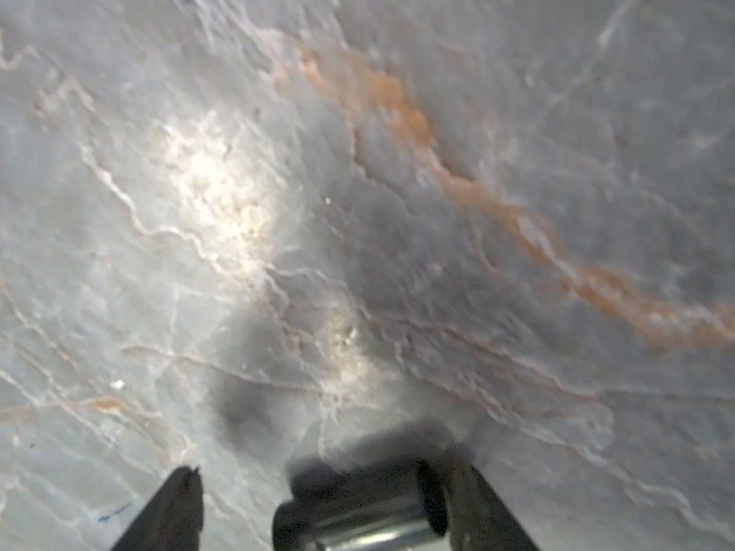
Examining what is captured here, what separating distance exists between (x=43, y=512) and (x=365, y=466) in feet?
0.304

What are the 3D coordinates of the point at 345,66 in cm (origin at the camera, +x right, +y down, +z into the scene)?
(-0.3, -2.9, 6.7)

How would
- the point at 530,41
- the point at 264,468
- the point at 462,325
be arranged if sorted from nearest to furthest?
the point at 530,41
the point at 462,325
the point at 264,468

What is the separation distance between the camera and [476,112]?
6.8cm

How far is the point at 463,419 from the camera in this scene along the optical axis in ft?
0.309

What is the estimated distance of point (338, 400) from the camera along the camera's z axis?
96 mm

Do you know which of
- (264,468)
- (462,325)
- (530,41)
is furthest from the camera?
(264,468)

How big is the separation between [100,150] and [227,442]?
0.064m

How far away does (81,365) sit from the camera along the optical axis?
0.100m

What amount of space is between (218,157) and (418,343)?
46 mm

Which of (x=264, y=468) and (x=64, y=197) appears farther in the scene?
(x=264, y=468)

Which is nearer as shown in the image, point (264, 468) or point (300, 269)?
point (300, 269)

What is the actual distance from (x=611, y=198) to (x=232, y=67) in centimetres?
5.9

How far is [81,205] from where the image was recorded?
0.269 feet

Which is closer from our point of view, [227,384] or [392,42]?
[392,42]

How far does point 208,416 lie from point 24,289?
4.6cm

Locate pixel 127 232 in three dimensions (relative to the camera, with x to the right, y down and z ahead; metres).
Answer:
(-0.045, -0.008, 0.083)

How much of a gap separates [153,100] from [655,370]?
92 millimetres

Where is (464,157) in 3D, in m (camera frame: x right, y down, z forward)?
(0.014, -0.017, 0.071)

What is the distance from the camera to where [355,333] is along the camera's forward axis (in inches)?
3.46

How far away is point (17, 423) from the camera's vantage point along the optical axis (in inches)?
4.38

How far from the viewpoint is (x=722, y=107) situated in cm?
6.5

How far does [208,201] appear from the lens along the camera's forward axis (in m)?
0.079
